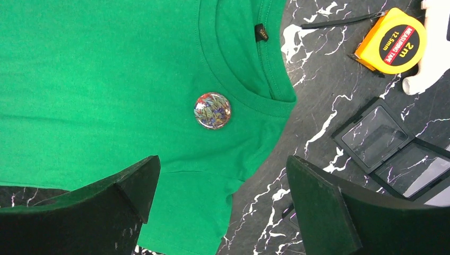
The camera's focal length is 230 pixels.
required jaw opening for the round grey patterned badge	4 centimetres.
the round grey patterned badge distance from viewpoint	28 centimetres.
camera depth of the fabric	27 centimetres.
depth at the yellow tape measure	23 centimetres.
